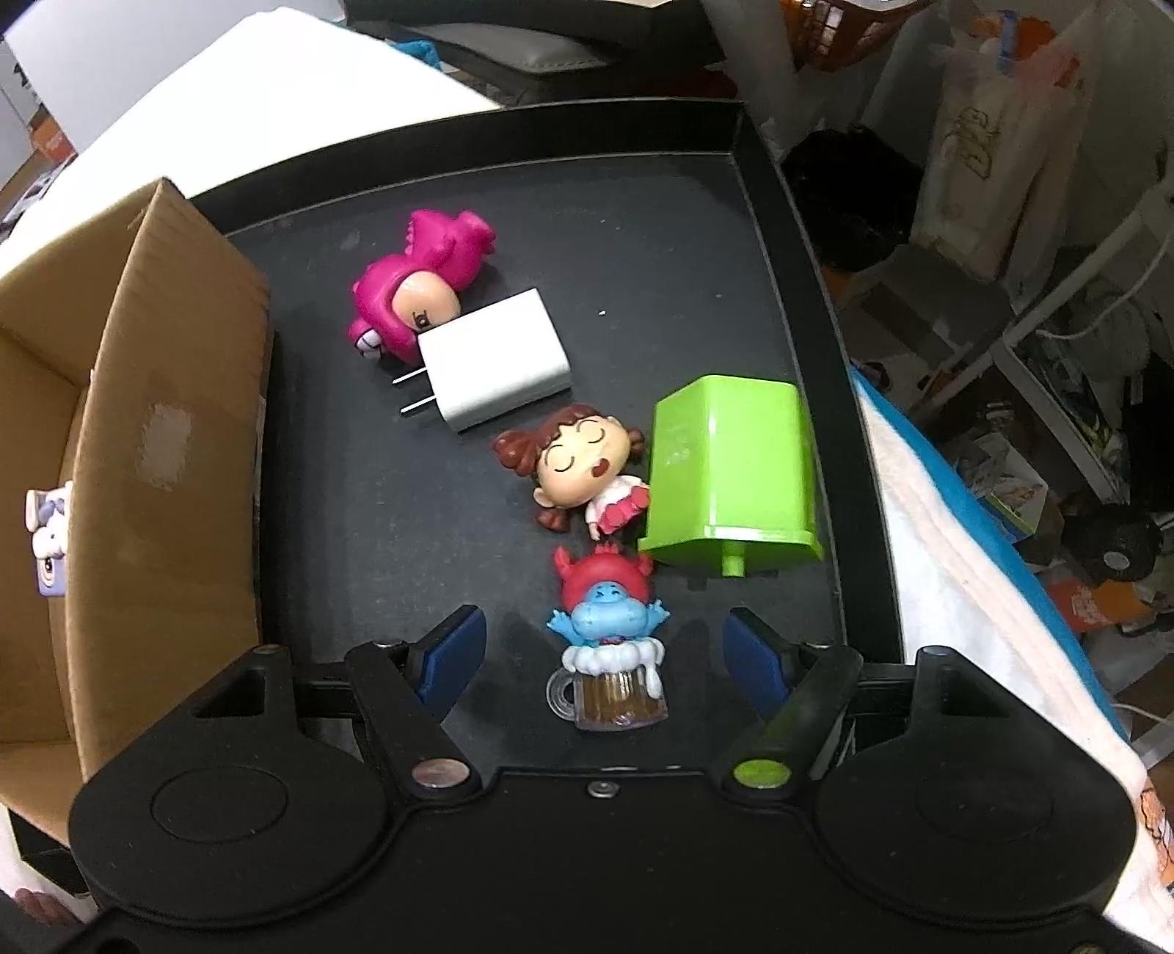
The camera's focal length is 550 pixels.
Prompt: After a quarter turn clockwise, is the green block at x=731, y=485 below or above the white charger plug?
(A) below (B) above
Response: A

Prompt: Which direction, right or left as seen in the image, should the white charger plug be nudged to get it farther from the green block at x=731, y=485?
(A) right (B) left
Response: B

